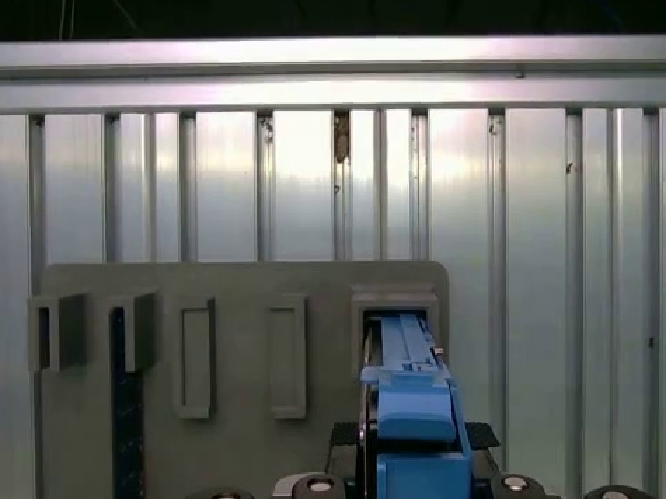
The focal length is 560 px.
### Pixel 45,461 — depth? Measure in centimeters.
30.5 cm.

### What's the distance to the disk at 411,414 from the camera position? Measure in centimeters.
13.0 cm.

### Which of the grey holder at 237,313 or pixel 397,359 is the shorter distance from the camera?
Pixel 397,359.

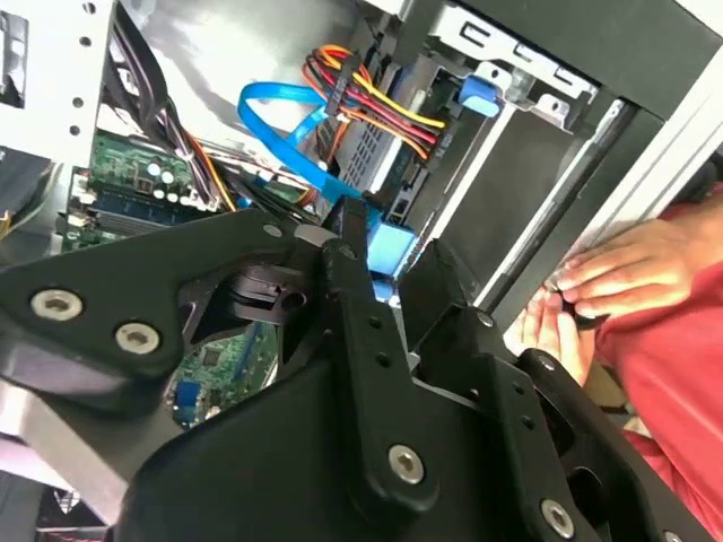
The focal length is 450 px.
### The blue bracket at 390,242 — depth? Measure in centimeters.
22.4 cm.

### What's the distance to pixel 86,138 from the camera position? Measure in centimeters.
15.9 cm.

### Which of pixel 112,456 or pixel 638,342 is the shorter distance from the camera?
Pixel 112,456.

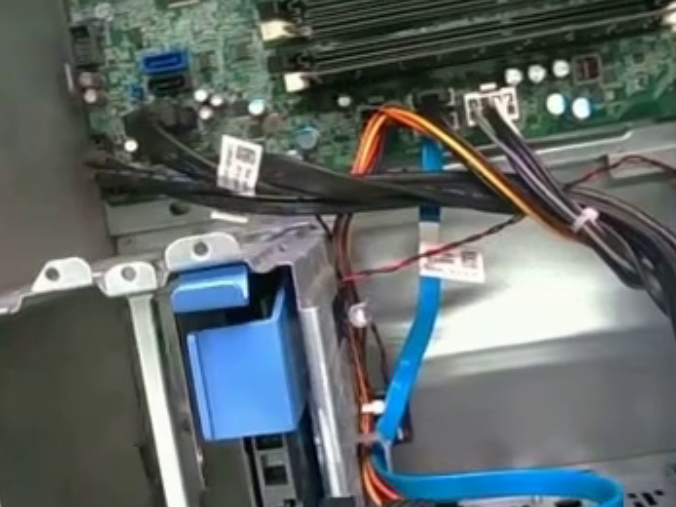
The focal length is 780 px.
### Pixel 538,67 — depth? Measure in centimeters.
29.2 cm.

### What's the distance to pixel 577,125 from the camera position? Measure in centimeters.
30.4 cm.

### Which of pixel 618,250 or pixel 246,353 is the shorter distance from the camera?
Pixel 246,353.

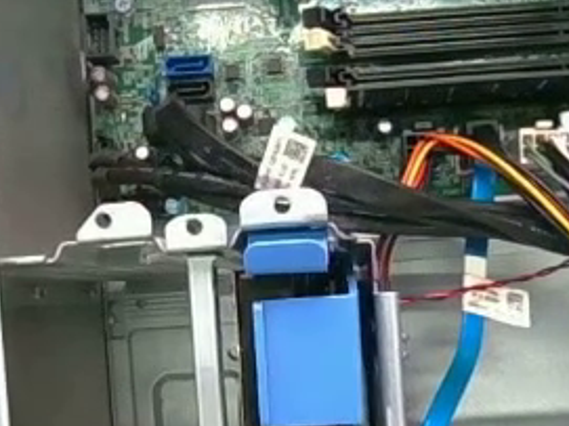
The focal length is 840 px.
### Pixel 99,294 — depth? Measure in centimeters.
32.0 cm.

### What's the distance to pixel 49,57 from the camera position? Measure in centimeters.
27.4 cm.

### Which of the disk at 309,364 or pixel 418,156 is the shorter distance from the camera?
The disk at 309,364.

